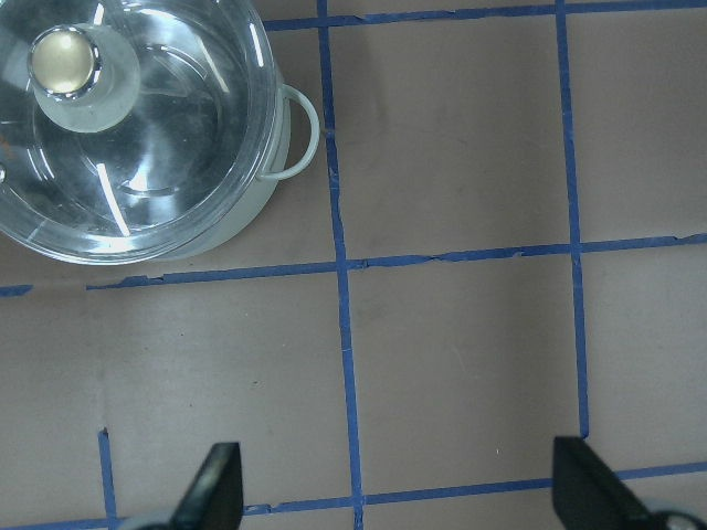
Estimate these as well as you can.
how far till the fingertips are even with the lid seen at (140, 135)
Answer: Roughly 30.0 centimeters.
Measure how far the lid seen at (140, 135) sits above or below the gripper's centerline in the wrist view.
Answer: Up 13.8 centimeters.
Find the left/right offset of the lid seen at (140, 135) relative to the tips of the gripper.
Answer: Left 19.9 centimeters.
